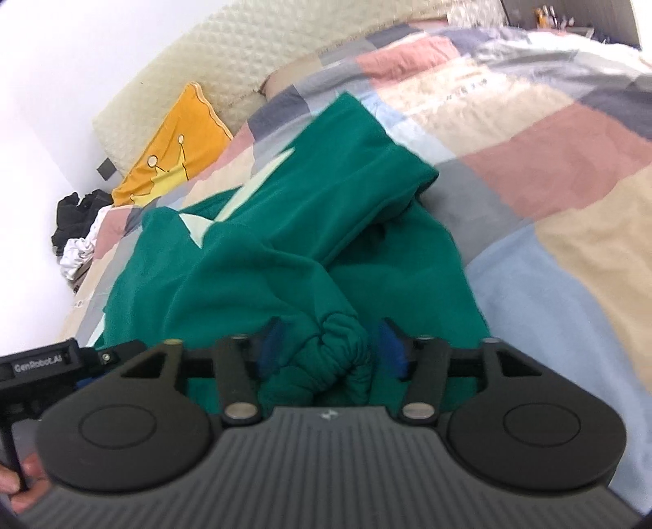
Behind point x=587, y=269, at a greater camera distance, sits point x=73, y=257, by 0.841 meters.
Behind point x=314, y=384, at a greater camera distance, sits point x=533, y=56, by 0.287 meters.
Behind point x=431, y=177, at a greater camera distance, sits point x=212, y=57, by 0.613 meters.
